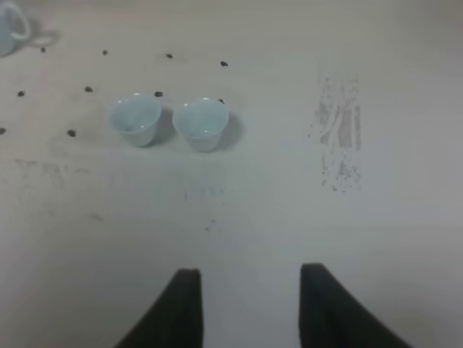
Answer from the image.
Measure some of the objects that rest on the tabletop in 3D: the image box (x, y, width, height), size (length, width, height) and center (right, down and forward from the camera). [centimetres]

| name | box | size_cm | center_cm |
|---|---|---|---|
| small white cup | [173, 98, 56, 54] | [5.5, 4.9, 4.0] | [-3.0, -4.4, 46.2] |
| small white cup | [109, 94, 53, 53] | [5.4, 4.9, 4.1] | [-9.9, -5.0, 47.0] |

